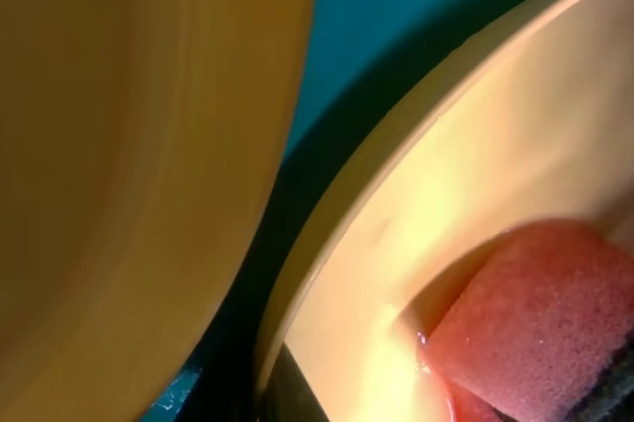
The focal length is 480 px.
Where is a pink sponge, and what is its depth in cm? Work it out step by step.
Location: (552, 337)
Opposite edges: (502, 412), (621, 251)
Size in the image = √((621 − 502)² + (412 − 251)²) = 200 px
Real size ≈ 4.8 cm
Distance from the camera = focal length × real size ÷ size in the image = 480 × 4.8 ÷ 200 = 11.5 cm
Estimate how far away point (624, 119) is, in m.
0.109
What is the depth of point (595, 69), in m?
0.101
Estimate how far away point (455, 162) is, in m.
0.098
